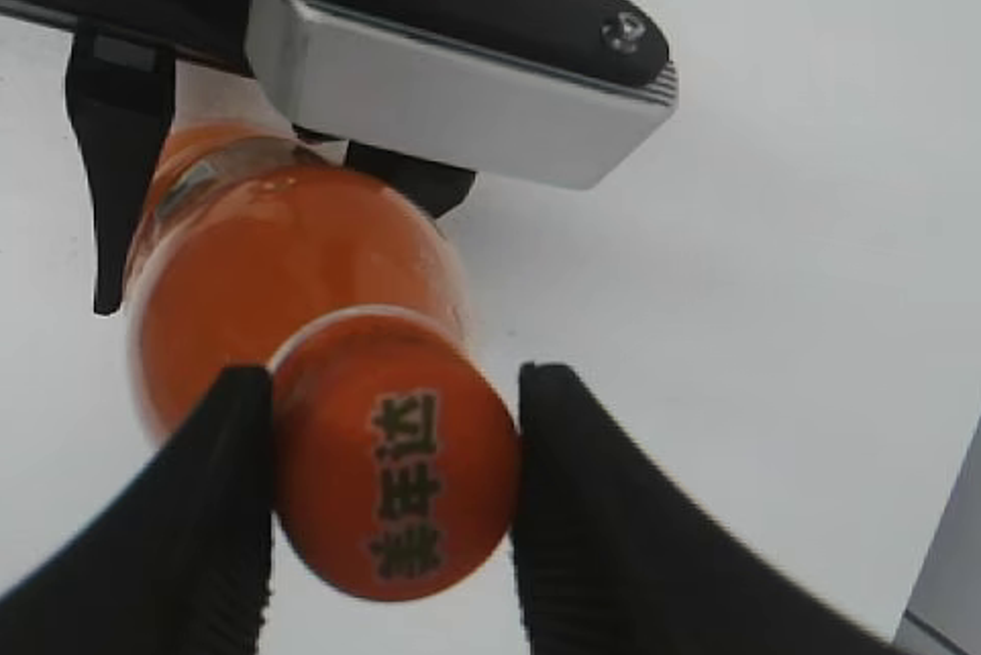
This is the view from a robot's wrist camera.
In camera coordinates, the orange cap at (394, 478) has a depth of 10.9 cm.
